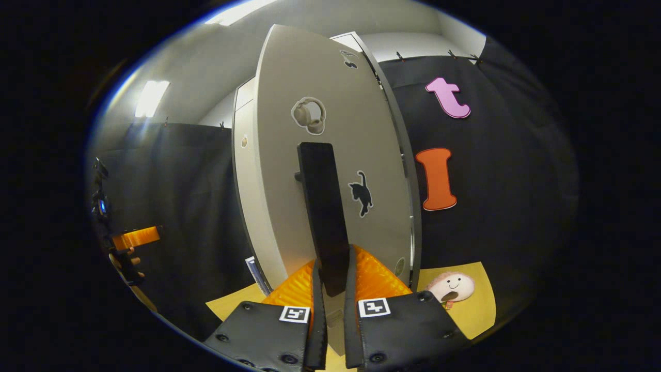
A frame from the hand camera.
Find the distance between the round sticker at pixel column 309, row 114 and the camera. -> Estimated at 156 mm.
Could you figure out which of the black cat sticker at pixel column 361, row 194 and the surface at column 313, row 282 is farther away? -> That would be the black cat sticker at pixel column 361, row 194.
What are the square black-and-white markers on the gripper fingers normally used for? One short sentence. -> They let a camera track the position of the fingers.
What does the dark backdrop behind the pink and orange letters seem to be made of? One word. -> Fabric
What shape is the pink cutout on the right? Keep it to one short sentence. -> It's shaped like a lowercase letter t.
